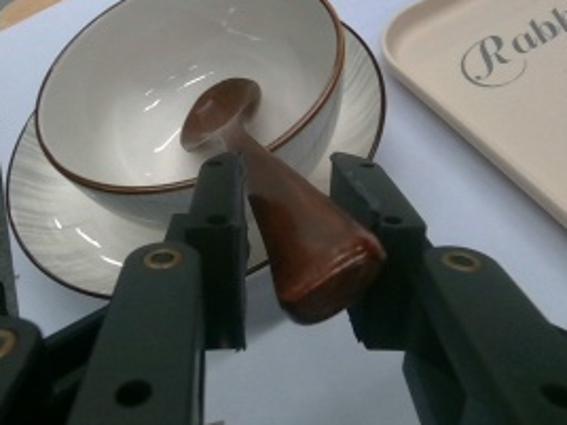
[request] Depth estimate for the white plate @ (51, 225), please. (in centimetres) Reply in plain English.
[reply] It's 19.9 cm away.
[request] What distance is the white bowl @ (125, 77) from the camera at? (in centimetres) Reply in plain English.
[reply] Its depth is about 20.2 cm.
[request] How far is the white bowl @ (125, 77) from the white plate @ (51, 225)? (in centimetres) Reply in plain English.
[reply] They're about 7.4 cm apart.
